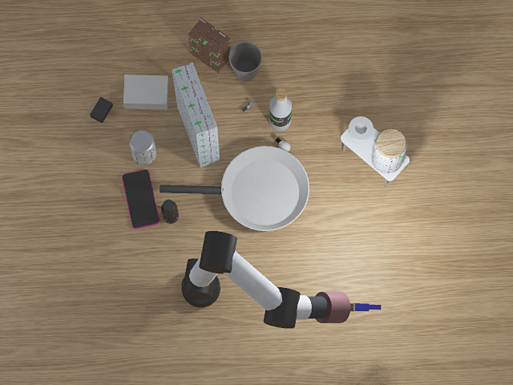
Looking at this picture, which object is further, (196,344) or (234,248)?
(196,344)

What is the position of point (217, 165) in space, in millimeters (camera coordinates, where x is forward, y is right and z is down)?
(4490, -107, -74)

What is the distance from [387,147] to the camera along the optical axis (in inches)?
166.99

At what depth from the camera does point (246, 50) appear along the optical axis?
14.820 feet

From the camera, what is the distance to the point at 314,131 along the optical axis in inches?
177.85

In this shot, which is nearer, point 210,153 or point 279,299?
point 279,299

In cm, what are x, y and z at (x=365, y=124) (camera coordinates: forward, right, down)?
(439.7, 29.5, -18.3)

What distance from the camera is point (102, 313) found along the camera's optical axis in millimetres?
4378

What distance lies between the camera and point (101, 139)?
4.510 metres

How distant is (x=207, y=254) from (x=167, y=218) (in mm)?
498

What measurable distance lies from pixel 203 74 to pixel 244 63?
118mm

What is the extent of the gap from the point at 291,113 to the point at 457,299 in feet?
2.215

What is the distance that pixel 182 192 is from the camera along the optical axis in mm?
4411

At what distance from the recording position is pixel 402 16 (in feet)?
15.123

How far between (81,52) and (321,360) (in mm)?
1097

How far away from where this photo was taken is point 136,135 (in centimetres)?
438.6

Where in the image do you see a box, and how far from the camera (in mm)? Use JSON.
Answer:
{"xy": [196, 115], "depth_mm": 4213}
